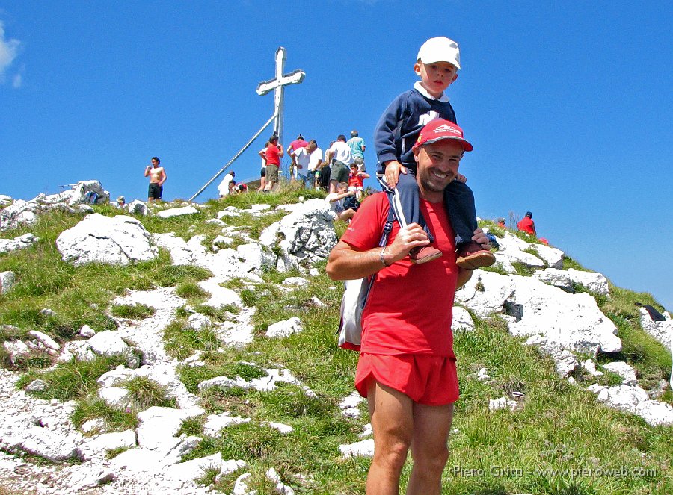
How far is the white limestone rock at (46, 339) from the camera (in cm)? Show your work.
Endpoints: (32, 330), (59, 350)
Actual span ~ 40.9 cm
Apparent span = sqrt((59 - 32)**2 + (350 - 330)**2) = 34 px
Focal length ~ 600 px
Distance = focal length * actual span / apparent span = 600 * 40.9 / 34 = 721.8 cm
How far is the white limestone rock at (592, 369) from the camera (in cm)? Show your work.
Endpoints: (585, 360), (599, 376)
Actual span ~ 28.9 cm
Apparent span = sqrt((599 - 585)**2 + (376 - 360)**2) = 21 px
Distance = focal length * actual span / apparent span = 600 * 28.9 / 21 = 825.7 cm
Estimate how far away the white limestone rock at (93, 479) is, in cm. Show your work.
Endpoints: (66, 480), (115, 480)
Actual span ~ 38.8 cm
Apparent span = 115 - 66 = 49 px
Distance = focal length * actual span / apparent span = 600 * 38.8 / 49 = 475.1 cm
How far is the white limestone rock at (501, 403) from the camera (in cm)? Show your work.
Endpoints: (488, 403), (517, 403)
Actual span ~ 29.9 cm
Apparent span = 517 - 488 = 29 px
Distance = focal length * actual span / apparent span = 600 * 29.9 / 29 = 618.6 cm
